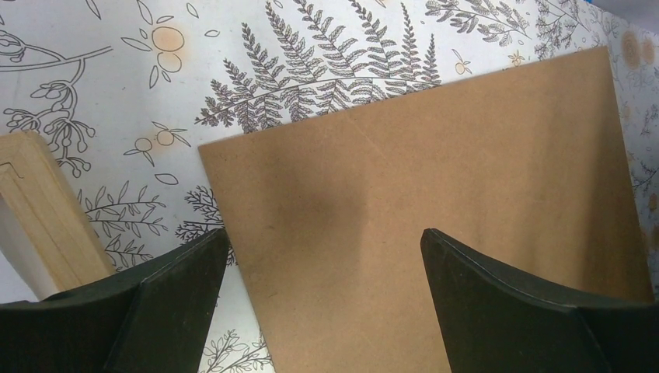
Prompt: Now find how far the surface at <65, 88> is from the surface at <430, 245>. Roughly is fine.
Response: About 16 cm apart.

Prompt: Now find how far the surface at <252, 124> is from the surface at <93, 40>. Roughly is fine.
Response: About 7 cm apart.

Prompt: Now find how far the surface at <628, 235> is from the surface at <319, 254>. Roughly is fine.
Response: About 34 cm apart.

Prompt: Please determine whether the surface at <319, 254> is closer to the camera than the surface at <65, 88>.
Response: no

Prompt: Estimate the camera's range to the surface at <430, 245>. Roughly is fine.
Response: Its depth is about 14 cm.

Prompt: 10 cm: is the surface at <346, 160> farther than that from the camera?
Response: yes

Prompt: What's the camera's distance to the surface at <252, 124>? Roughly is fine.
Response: Somewhere near 16 cm.

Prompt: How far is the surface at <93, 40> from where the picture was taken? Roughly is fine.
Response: That's 13 cm.

